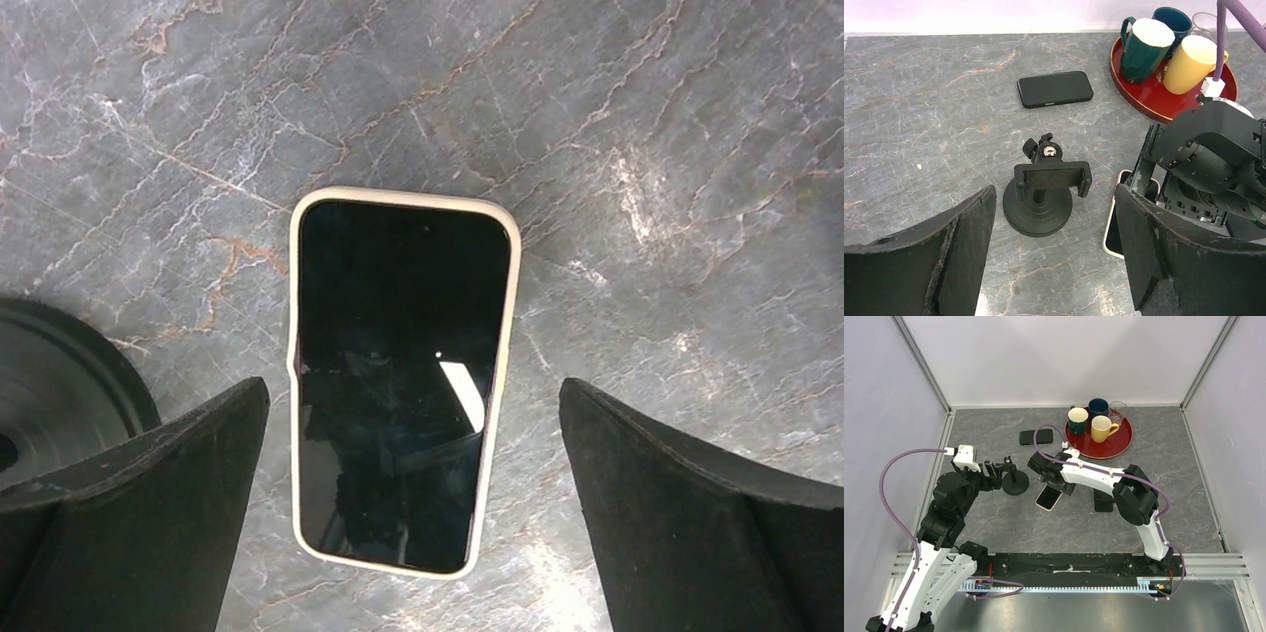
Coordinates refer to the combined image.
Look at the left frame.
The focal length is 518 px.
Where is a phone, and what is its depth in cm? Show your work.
Location: (402, 382)
Edge pixels: (289, 372), (501, 393)
Size in pixels = √((501 - 289)² + (393 - 372)²) = 213 px
Actual size ≈ 7.6 cm
Depth = focal length · actual size / size in pixels = 518 · 7.6 / 213 = 18.5 cm
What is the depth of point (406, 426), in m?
0.187
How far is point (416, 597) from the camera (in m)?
0.229
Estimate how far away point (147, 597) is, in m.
0.083
